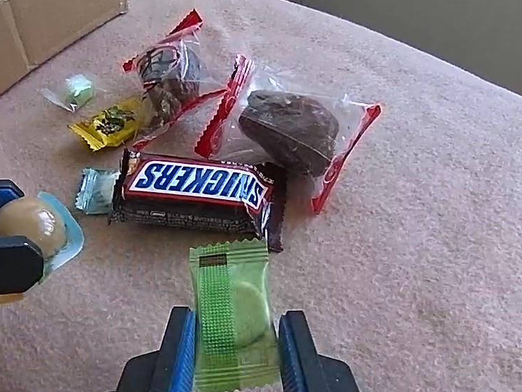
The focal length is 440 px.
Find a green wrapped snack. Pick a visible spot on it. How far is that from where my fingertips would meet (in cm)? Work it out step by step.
Where the fingertips would meet: at (234, 333), depth ≈ 12.9 cm
Green wrapped snack: at (233, 325), depth ≈ 12.1 cm
Ahead = object depth - fingertip depth = 12.1 - 12.9 = -0.8 cm
Right of the fingertips ≈ 0.0 cm
Down from the fingertips ≈ -0.5 cm
Distance = √(ahead² + right² + down²) = √((-0.8)² + 0.0² + (-0.5)²) = 0.9 cm
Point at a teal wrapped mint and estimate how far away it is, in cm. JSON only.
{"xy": [96, 188], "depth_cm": 20.1}
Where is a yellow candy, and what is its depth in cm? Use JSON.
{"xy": [109, 123], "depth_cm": 22.2}
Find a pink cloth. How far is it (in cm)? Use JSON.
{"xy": [512, 295], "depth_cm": 15.9}
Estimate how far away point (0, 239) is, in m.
0.112
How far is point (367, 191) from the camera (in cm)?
19.7
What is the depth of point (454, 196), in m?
0.193
